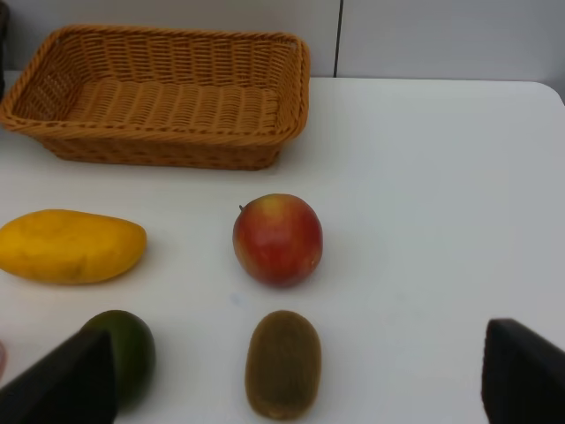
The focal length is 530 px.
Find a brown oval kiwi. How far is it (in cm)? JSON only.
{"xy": [283, 370], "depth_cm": 36.4}
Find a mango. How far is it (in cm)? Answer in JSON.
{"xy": [56, 246], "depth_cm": 42.2}
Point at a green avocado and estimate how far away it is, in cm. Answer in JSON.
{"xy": [130, 333], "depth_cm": 37.8}
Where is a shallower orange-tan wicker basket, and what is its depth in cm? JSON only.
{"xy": [109, 94], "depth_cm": 64.4}
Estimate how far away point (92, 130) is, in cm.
49.5
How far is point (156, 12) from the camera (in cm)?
62.8
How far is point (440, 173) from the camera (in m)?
0.563
